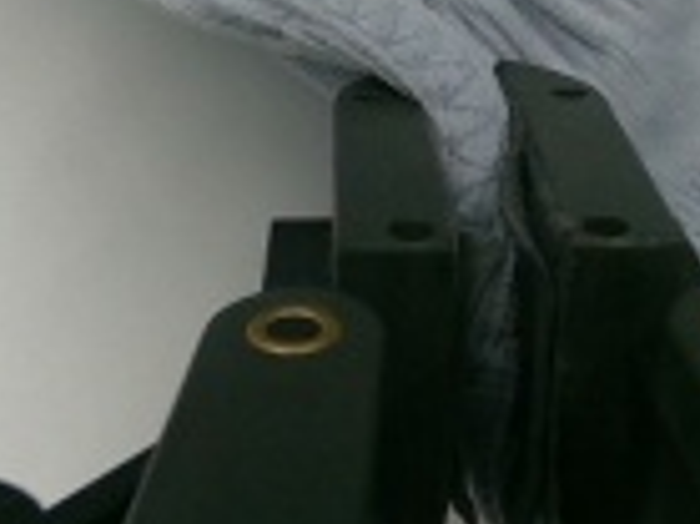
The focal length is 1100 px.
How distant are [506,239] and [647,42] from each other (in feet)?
0.156

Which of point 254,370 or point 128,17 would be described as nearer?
point 254,370

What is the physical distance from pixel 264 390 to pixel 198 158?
86 millimetres

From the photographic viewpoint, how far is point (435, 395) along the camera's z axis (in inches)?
3.36

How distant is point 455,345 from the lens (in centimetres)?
8.7

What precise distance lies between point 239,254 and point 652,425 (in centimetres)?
7.4

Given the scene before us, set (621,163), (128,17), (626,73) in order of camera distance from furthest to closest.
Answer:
(128,17) > (626,73) > (621,163)

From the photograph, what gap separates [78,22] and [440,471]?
0.354 feet

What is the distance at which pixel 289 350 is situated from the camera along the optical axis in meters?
0.074

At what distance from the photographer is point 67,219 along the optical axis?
151 millimetres

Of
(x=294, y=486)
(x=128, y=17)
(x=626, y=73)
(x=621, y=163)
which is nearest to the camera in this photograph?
(x=294, y=486)

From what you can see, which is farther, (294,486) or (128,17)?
(128,17)

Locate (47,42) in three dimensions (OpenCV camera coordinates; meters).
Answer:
(-0.046, -0.033, 0.166)

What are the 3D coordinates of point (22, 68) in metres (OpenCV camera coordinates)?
(-0.049, -0.029, 0.165)

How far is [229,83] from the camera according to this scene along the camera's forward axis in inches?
6.21

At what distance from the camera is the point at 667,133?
12.9 centimetres

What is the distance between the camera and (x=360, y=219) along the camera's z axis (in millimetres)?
86

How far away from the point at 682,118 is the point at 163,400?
0.236 ft

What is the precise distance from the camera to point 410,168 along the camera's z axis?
0.307ft

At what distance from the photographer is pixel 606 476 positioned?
0.087 metres

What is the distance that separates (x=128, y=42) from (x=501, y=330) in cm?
9.0

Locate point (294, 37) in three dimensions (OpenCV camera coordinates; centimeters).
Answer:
(-0.6, -2.3, 11.3)

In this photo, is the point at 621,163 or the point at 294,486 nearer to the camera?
the point at 294,486
